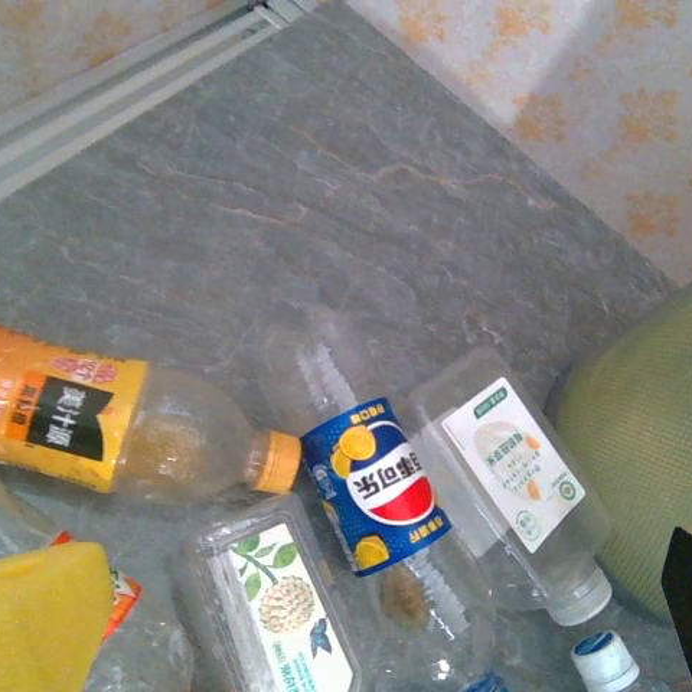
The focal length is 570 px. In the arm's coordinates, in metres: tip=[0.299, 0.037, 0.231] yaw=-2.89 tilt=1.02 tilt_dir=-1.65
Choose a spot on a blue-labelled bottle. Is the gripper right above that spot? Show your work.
Blue-labelled bottle: pixel (322, 388)
Where the gripper would land: (193, 612)
Error right in the image ~ 0.048 m
Error up in the image ~ 0.106 m
Image right, in the arm's axes = (cos(yaw), sin(yaw)) = (cos(-2.89), sin(-2.89)) = (-0.969, -0.249)
Image up, in the arm's axes = (-sin(yaw), cos(yaw)) = (0.249, -0.969)
Move = error right * image right + error up * image up = 0.048 * (-0.969, -0.249) + 0.106 * (0.249, -0.969) = (-0.020, -0.115) m
New position = tip + move = (0.299, 0.037) + (-0.020, -0.115) = (0.279, -0.078) m
Length of the move = sqrt((-0.020)**2 + (-0.115)**2) = 0.117 m
Lined up (within 0.02 m)? 0.117 >= 0.02, so no
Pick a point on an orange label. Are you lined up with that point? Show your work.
Orange label: pixel (18, 400)
Where the gripper would land: (193, 612)
Error right in the image ~ -0.084 m
Error up in the image ~ 0.076 m
Image right, in the arm's axes = (cos(yaw), sin(yaw)) = (cos(-2.89), sin(-2.89)) = (-0.969, -0.249)
Image up, in the arm's axes = (-sin(yaw), cos(yaw)) = (0.249, -0.969)
Move = error right * image right + error up * image up = -0.084 * (-0.969, -0.249) + 0.076 * (0.249, -0.969) = (0.100, -0.053) m
New position = tip + move = (0.299, 0.037) + (0.100, -0.053) = (0.399, -0.016) m
Length of the move = sqrt(0.100**2 + (-0.053)**2) = 0.113 m
Lined up (within 0.02 m)? 0.113 >= 0.02, so no
